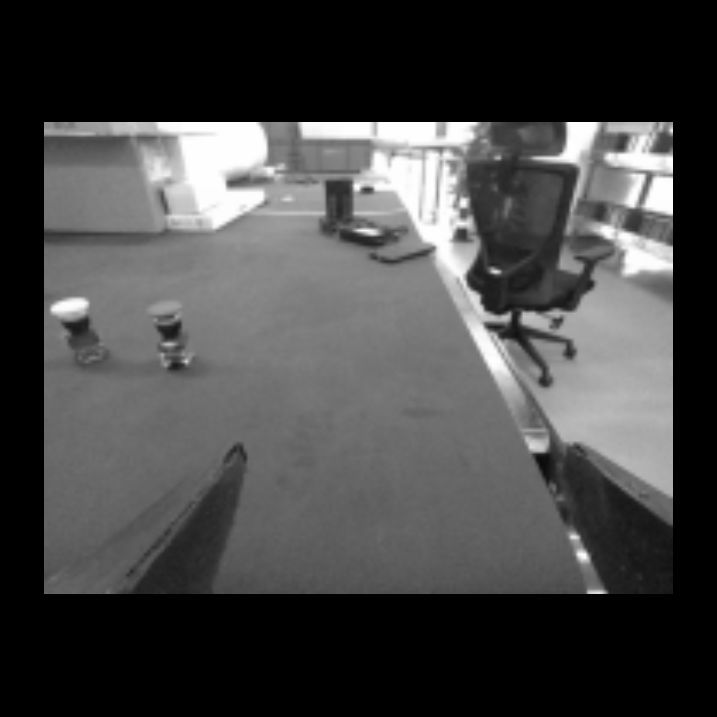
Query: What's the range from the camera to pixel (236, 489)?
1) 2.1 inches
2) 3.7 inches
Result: 2) 3.7 inches
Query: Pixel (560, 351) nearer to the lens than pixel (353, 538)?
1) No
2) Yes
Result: 1) No
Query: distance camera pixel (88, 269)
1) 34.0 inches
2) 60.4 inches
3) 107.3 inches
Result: 1) 34.0 inches
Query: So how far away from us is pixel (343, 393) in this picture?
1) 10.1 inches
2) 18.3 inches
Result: 2) 18.3 inches
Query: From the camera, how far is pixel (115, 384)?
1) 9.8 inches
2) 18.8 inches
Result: 2) 18.8 inches
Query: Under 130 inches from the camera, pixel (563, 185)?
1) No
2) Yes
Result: 2) Yes
